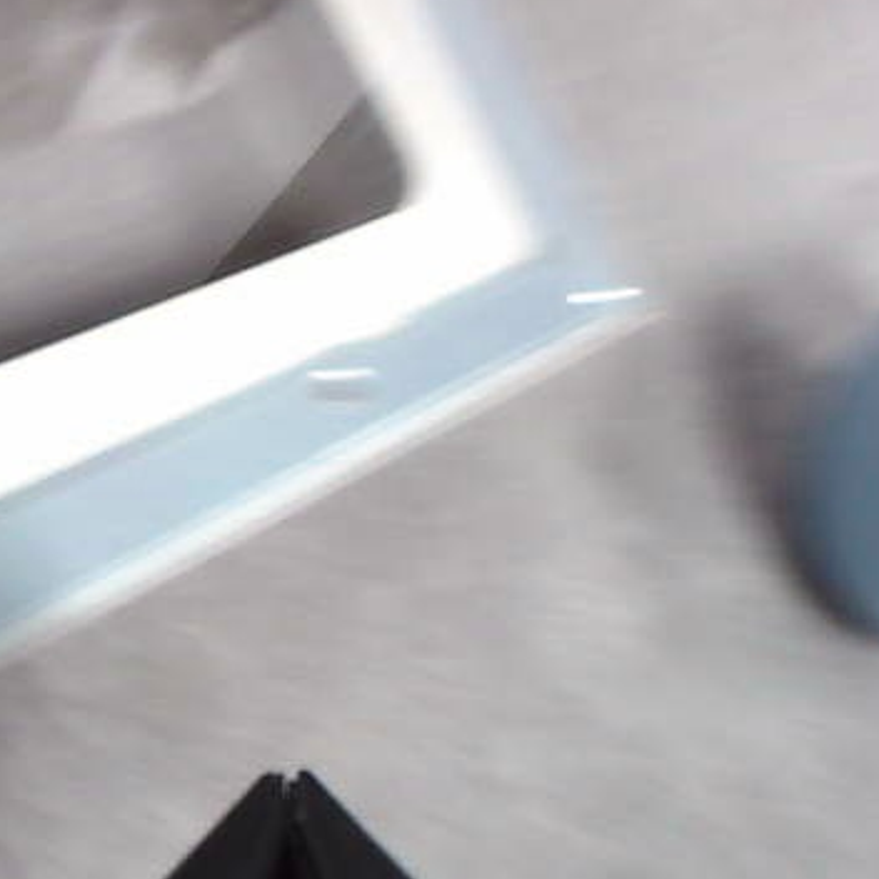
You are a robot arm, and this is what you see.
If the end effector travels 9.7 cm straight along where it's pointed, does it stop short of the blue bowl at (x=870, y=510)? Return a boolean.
True

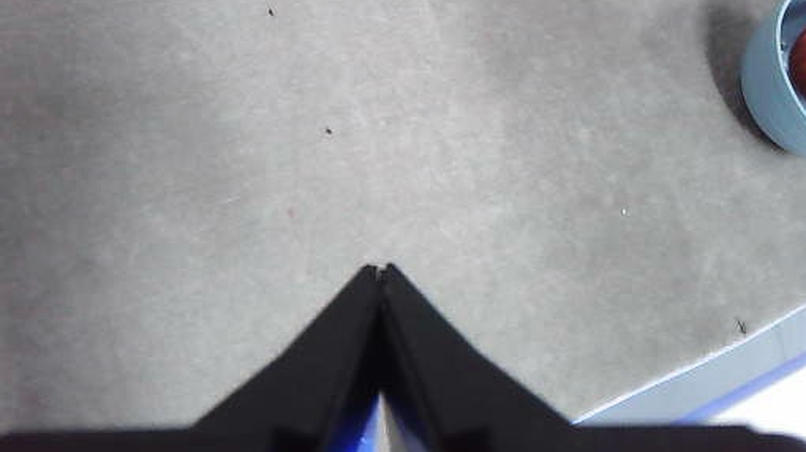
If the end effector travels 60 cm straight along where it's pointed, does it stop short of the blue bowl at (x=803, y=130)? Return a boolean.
False

